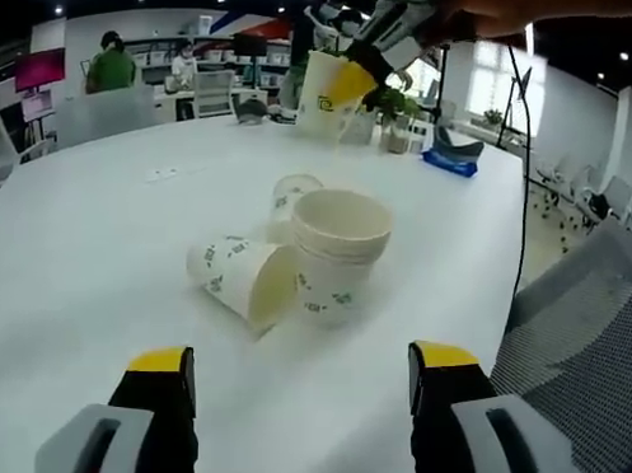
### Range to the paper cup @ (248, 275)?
195 mm

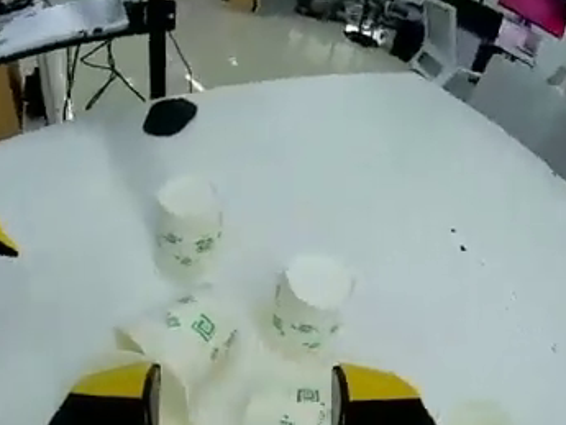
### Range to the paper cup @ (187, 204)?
287 mm

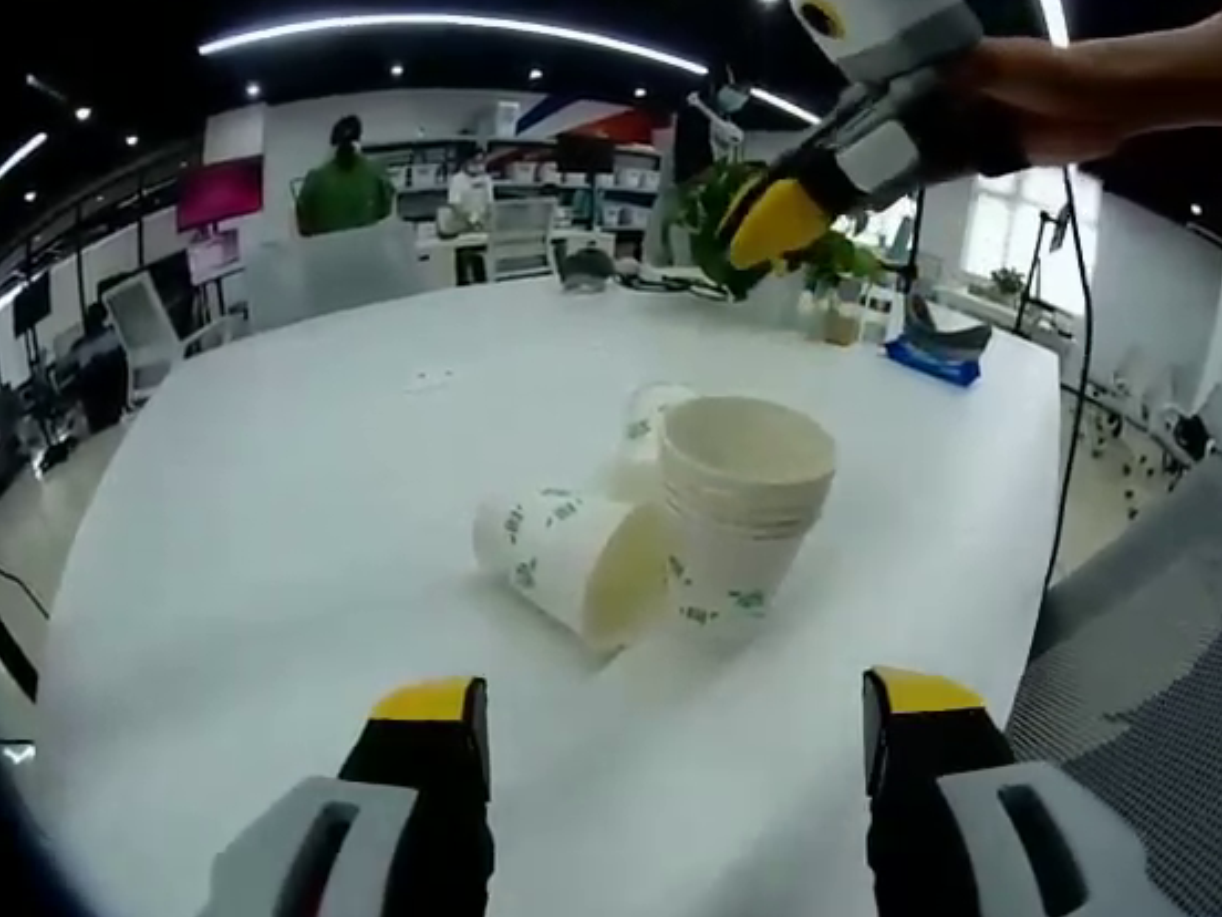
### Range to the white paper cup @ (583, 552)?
193 mm

